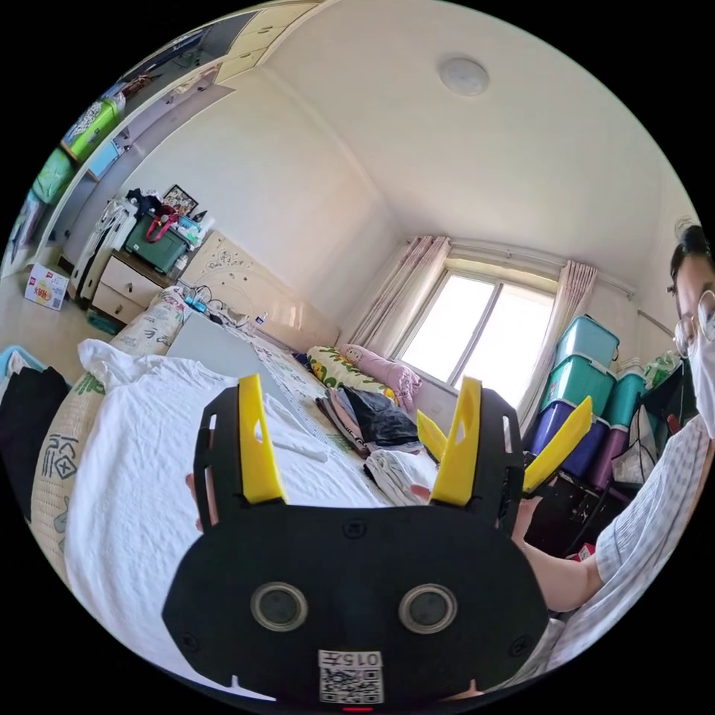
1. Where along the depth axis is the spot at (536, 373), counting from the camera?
Maybe 1.504 m.
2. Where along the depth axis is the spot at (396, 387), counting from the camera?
Maybe 1.876 m.
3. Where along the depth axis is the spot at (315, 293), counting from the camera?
Maybe 2.787 m.
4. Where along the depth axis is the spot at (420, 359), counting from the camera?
Maybe 2.721 m.
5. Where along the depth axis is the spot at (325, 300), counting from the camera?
Maybe 2.930 m.
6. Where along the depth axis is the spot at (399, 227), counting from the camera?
Maybe 3.206 m.
